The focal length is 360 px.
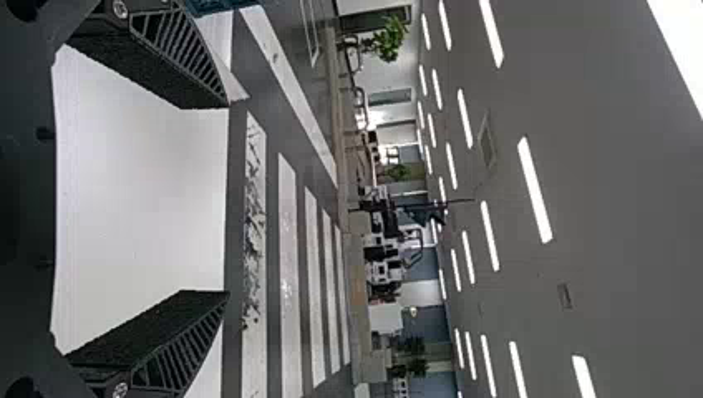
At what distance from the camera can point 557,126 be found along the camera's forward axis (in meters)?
3.496

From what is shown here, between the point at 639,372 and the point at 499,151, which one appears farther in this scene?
the point at 499,151

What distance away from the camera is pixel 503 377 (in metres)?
6.616

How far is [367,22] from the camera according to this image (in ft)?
32.007

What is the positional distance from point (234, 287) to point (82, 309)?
80.05 inches

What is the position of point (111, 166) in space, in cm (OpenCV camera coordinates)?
(-27.7, -3.5, 40.3)

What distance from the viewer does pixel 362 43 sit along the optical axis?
324.66 inches

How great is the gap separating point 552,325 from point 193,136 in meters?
4.589

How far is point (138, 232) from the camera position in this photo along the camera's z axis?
43.3 cm

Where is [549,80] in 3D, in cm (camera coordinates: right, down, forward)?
(191.3, -116.4, 355.7)

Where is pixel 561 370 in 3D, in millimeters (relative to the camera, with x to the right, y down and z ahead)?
(2297, 1953, 4019)

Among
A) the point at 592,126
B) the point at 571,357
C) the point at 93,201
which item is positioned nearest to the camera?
the point at 93,201

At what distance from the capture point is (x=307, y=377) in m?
3.519

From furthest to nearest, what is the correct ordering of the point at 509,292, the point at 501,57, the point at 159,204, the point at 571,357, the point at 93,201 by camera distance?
the point at 509,292, the point at 501,57, the point at 571,357, the point at 159,204, the point at 93,201

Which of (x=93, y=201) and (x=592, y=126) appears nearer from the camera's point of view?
(x=93, y=201)

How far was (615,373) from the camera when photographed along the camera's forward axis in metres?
2.949

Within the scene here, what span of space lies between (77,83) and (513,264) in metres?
5.683

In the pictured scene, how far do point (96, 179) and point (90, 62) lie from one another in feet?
0.435

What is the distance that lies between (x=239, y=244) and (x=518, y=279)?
423.0 centimetres

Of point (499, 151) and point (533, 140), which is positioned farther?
point (499, 151)

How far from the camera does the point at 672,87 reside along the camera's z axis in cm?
205.4

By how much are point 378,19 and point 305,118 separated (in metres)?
6.317

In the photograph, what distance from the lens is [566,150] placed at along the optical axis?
132.59 inches
